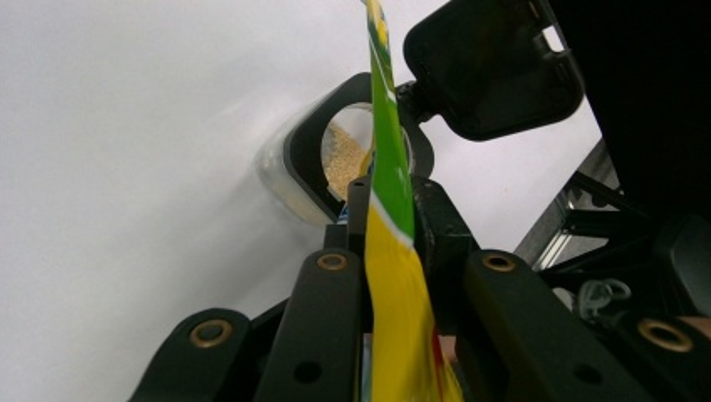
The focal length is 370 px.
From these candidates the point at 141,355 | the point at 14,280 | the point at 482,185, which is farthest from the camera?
the point at 482,185

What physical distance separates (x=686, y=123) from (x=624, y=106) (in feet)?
0.566

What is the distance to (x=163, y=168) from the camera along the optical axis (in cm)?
22.5

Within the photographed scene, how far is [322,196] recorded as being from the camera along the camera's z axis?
187 mm

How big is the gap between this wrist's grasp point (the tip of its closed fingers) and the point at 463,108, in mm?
113

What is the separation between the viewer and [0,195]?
190 mm

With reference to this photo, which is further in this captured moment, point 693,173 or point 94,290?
point 693,173

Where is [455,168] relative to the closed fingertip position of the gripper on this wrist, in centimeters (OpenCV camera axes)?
(8.1, -3.2, 22.2)

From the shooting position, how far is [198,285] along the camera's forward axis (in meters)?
0.236

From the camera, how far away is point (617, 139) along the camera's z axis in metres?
1.277

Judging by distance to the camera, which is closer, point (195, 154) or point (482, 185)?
point (195, 154)

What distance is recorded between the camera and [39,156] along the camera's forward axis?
19.7cm

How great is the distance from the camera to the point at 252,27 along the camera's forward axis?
247 mm

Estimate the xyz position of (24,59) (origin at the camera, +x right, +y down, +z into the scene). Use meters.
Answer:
(-0.176, -0.076, 0.193)

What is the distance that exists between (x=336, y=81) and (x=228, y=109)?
84mm

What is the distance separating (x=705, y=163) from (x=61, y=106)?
59.34 inches

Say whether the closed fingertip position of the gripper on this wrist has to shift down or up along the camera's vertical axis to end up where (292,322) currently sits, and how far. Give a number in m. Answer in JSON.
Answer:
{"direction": "down", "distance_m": 0.018}

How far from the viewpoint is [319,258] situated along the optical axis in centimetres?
7.7

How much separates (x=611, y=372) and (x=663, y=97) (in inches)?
54.53

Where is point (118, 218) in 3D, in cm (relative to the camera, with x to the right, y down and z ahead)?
(-14.1, 1.0, 21.4)

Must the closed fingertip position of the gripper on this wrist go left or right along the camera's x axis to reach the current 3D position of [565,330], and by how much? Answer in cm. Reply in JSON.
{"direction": "right", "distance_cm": 2.3}

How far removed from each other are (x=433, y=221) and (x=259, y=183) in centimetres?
18.7

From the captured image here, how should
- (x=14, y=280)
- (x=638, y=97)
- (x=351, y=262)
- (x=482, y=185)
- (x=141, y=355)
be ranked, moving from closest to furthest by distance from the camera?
(x=351, y=262)
(x=14, y=280)
(x=141, y=355)
(x=482, y=185)
(x=638, y=97)

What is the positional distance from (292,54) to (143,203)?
0.142m

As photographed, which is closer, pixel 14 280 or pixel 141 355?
pixel 14 280

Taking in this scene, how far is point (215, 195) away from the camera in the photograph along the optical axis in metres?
0.239

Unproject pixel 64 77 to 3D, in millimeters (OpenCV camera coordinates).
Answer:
(-162, -69, 201)
